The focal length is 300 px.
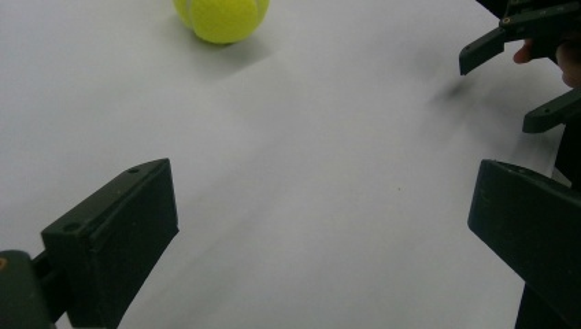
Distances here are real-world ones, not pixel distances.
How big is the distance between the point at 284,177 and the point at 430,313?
12.4 centimetres

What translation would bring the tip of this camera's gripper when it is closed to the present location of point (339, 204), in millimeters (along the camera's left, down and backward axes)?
(-22, 20, -83)

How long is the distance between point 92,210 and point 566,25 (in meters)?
0.328

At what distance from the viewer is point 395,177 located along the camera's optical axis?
0.222m

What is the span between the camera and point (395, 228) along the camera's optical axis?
202mm

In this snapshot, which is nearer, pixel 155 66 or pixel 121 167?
pixel 121 167

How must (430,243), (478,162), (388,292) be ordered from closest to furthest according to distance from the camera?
(388,292) < (430,243) < (478,162)

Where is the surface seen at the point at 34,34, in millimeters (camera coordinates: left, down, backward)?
(157, -80, -182)

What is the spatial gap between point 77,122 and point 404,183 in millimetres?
217

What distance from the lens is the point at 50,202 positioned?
0.145 m

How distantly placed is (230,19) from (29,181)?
142 mm

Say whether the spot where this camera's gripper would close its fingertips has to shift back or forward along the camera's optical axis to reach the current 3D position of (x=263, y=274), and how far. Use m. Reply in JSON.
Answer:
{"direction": "forward", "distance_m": 0.048}

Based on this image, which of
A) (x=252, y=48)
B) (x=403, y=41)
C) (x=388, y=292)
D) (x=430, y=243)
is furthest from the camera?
(x=403, y=41)

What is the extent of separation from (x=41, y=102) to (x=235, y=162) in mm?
112

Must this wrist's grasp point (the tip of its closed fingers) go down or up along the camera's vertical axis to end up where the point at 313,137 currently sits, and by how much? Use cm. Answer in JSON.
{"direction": "up", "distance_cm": 2.5}

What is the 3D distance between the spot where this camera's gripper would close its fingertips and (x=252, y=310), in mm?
84

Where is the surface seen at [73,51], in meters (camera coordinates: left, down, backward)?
(0.136, -0.071, -0.185)

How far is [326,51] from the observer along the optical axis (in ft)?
0.864

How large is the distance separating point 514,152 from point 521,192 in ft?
0.854

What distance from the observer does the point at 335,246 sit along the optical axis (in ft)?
0.597

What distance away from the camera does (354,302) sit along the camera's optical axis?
0.558 ft

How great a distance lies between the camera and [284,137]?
20.6cm

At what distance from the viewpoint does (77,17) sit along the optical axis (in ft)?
0.644

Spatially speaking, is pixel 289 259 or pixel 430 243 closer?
pixel 289 259

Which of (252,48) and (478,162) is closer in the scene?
(252,48)

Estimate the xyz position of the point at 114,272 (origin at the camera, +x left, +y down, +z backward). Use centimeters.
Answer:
(3.7, 2.3, -6.3)

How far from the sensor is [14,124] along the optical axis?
0.511 feet
